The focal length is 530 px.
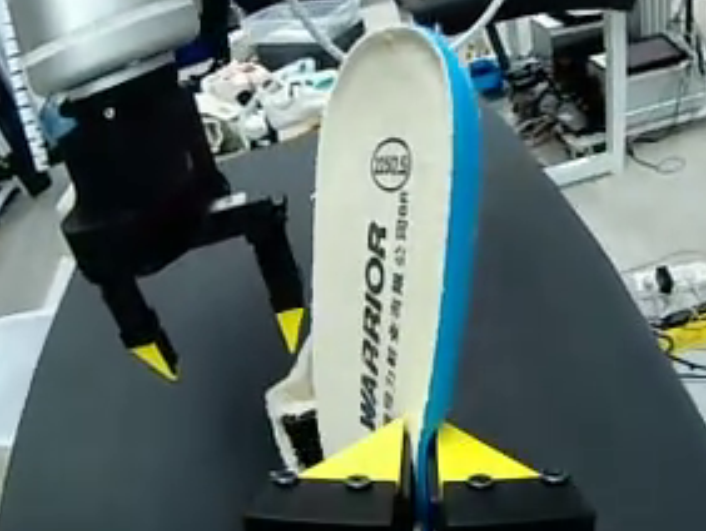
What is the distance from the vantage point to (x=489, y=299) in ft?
1.572

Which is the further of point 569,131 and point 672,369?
point 569,131

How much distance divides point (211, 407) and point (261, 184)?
0.364 metres

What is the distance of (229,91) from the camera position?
1470 mm

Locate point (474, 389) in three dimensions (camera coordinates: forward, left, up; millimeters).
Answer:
(417, -97, -102)

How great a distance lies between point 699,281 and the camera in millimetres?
1236

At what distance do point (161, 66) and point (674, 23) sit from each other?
6.733ft

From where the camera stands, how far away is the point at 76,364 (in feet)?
1.939

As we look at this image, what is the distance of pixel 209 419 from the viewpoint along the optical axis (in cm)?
47.6

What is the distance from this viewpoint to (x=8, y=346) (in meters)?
1.017

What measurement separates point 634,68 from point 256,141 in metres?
1.249

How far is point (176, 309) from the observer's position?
603mm

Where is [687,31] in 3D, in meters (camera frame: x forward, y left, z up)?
(1.589, -1.260, 0.899)

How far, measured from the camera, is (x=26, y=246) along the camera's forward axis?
2.650 metres

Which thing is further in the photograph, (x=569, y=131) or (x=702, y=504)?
(x=569, y=131)

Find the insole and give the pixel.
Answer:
(389, 236)

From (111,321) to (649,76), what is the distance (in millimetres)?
1726

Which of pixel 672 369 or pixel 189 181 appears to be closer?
pixel 189 181
